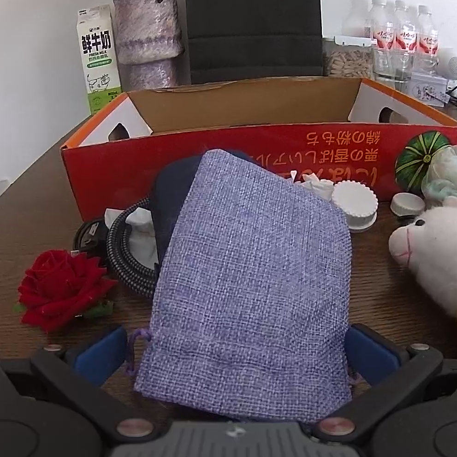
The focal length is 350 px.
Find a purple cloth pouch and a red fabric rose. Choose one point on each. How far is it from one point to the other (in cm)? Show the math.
Purple cloth pouch: pixel (254, 284), depth ≈ 15.4 cm
Red fabric rose: pixel (62, 282), depth ≈ 17.1 cm
Offset across the image ≈ 10.3 cm
Depth offset = 17.1 - 15.4 = 1.7 cm
Straight-line distance = √(offset across the image² + depth offset²) = √(10.3² + 1.7²) = 10.4 cm
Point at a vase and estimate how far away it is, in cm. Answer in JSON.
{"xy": [148, 35], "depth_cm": 54.3}
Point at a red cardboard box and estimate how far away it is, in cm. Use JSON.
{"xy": [240, 144], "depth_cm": 23.5}
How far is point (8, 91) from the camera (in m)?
0.68
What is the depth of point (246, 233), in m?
0.17
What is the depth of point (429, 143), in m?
0.24
